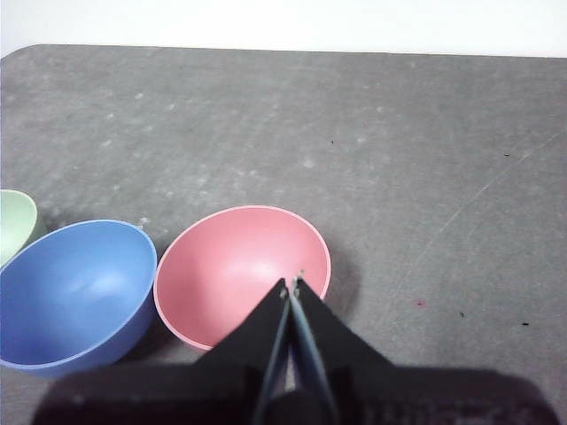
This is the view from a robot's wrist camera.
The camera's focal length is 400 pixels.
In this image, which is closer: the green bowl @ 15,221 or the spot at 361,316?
The spot at 361,316
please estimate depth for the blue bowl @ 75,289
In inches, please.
15.6 in
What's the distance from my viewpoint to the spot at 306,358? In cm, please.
9.5 cm
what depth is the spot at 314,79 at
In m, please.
0.685 m
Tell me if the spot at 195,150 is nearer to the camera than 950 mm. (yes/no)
Yes
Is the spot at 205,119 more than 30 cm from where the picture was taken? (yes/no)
Yes
